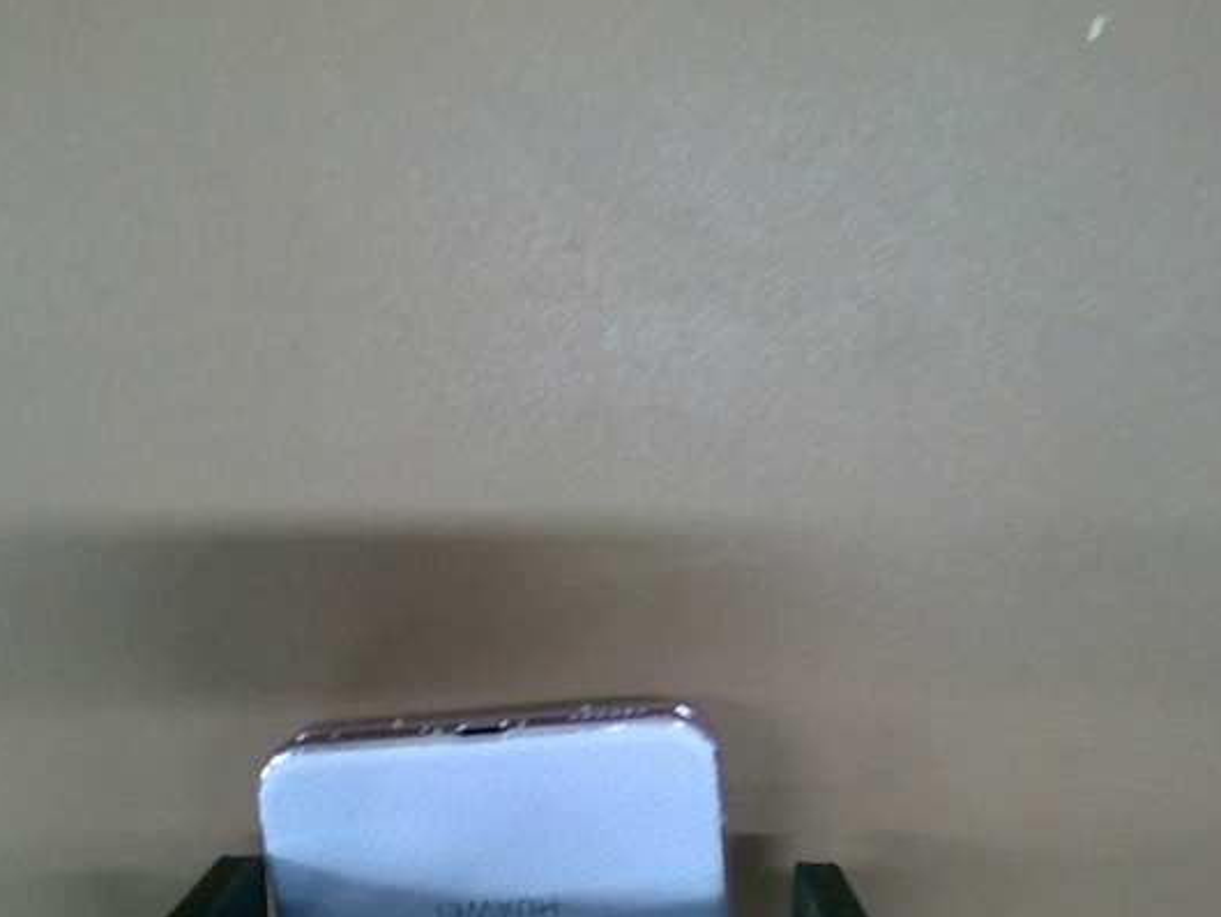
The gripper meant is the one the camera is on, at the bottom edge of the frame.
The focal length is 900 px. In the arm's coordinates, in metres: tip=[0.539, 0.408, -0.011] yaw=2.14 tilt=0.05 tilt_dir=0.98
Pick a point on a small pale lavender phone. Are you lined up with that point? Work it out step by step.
Small pale lavender phone: at (501, 906)
Spot straight below the gripper: (531, 882)
Offset right in the image ≈ -0.004 m
Offset up in the image ≈ 0.009 m (measured in the arm's xy plane; from this camera angle, the point appears below the landing spot)
Image right, in the arm's axes = (cos(yaw), sin(yaw)) = (cos(2.14), sin(2.14)) = (-0.539, 0.842)
Image up, in the arm's axes = (-sin(yaw), cos(yaw)) = (-0.842, -0.539)
Move = offset right * image right + offset up * image up = -0.004 * (-0.539, 0.842) + 0.009 * (-0.842, -0.539) = (-0.005, -0.008) m
New position = tip + move = (0.539, 0.408) + (-0.005, -0.008) = (0.534, 0.400) m
Distance to move = sqrt((-0.005)^2 + (-0.008)^2) = 0.009 m
Lined up (within 0.02 m)? 0.009 < 0.02, so yes
